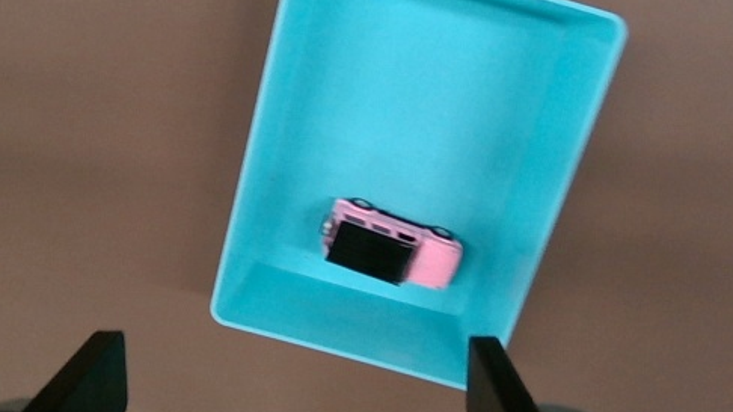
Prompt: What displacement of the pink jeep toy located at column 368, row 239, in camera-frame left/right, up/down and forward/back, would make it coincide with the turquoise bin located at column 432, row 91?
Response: Right by 5.6 cm, up by 12.8 cm, forward by 0.7 cm

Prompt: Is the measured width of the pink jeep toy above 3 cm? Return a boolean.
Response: True

